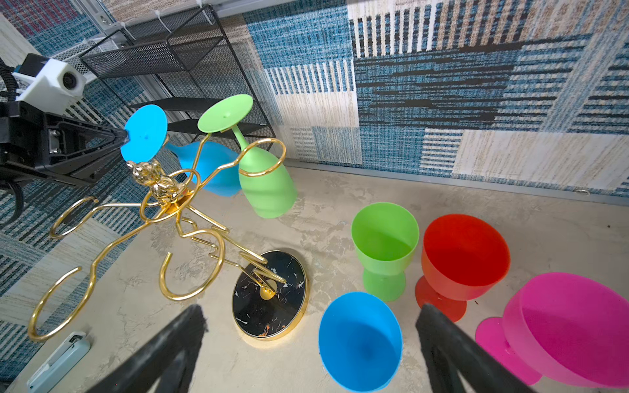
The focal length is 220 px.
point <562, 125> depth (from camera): 37cm
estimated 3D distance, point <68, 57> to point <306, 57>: 57cm
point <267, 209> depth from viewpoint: 36cm
